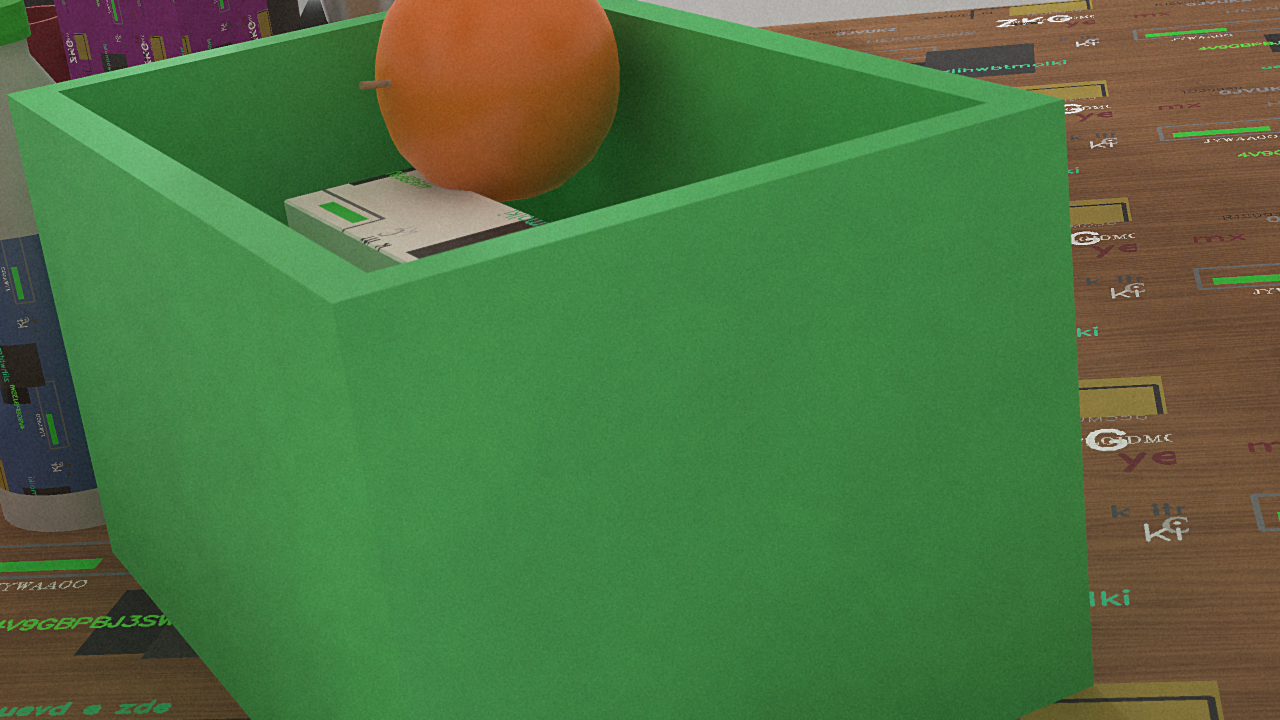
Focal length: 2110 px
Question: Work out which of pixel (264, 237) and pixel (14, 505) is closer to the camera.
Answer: pixel (264, 237)

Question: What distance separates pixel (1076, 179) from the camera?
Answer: 41.0 in

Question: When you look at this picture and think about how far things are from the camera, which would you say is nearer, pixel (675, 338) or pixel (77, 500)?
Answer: pixel (675, 338)

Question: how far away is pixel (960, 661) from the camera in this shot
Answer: 22.3 in

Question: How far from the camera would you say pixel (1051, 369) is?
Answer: 21.9 in

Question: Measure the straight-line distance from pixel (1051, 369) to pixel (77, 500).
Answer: 15.4 in

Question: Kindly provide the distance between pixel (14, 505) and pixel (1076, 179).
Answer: 21.1 in

